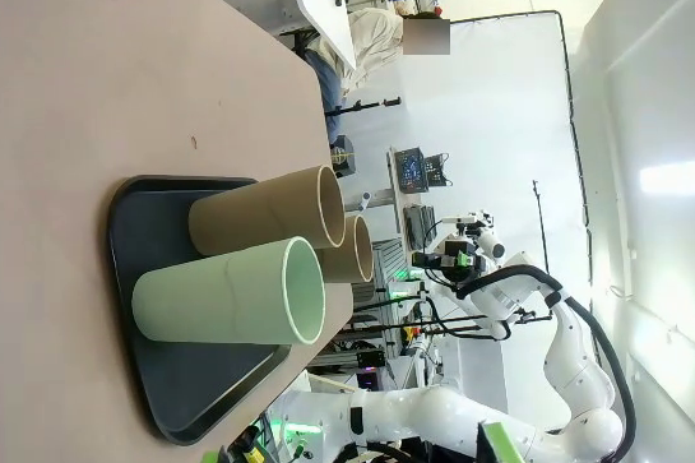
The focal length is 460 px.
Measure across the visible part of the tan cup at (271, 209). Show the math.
Real size ≈ 16.8 cm
Endpoints: (189, 215), (342, 205)
Apparent size = √((342 - 189)² + (215 - 205)²) = 153 px
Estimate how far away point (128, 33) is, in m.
0.38
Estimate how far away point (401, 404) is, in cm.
93.2
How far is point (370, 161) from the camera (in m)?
3.49
